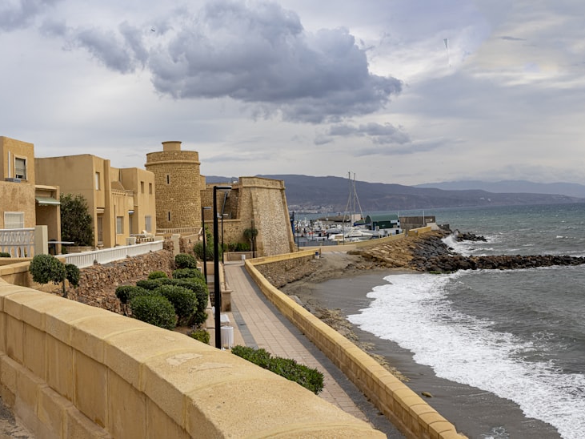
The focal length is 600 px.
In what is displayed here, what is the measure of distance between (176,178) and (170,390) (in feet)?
144

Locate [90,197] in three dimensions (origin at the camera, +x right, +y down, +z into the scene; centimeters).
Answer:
(-994, -108, 2979)

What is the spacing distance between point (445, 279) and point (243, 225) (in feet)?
60.4

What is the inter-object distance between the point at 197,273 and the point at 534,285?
21.4 m

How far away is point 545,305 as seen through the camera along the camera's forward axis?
28.2m

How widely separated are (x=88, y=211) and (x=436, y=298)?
18144mm

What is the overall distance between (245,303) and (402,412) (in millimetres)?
15988

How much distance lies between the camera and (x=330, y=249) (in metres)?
58.6

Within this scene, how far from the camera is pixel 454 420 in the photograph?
12.0 metres

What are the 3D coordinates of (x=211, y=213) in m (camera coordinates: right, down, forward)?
(-7.01, -0.52, 52.39)

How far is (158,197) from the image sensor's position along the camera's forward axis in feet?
150

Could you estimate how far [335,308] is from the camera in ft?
97.7

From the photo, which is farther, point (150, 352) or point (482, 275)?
point (482, 275)

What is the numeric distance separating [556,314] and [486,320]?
358cm

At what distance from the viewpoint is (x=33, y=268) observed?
47.9 ft

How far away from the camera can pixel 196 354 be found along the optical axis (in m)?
3.29

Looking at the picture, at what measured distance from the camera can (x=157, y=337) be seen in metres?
3.72

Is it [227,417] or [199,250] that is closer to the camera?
[227,417]

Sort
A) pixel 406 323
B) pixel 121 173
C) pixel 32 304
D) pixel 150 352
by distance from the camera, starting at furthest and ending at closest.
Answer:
pixel 121 173
pixel 406 323
pixel 32 304
pixel 150 352

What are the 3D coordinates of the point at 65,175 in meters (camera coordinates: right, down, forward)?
(-11.27, -2.16, 30.12)

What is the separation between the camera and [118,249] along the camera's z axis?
897 inches

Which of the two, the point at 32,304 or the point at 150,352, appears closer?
the point at 150,352

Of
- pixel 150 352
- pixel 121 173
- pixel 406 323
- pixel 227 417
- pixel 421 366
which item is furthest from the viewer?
pixel 121 173
